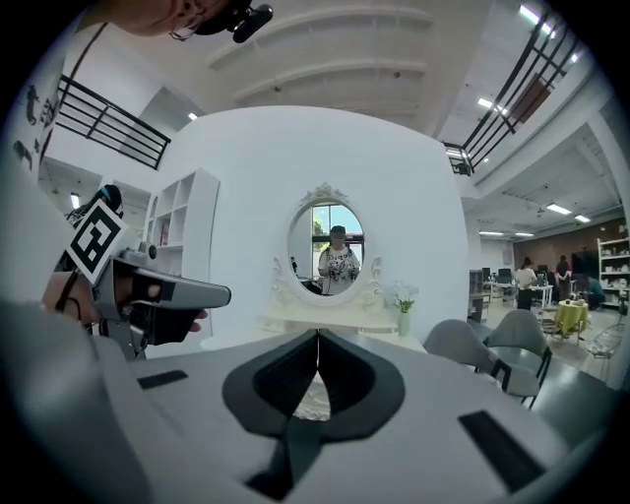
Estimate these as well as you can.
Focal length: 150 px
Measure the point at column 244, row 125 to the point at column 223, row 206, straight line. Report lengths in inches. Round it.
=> Approx. 37 in
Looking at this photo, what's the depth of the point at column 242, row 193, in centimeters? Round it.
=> Approx. 104 cm
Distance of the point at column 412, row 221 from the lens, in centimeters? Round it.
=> Approx. 77 cm
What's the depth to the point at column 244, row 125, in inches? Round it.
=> Approx. 46 in
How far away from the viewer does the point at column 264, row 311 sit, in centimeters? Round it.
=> Approx. 91 cm
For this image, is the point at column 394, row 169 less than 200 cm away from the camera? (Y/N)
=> Y
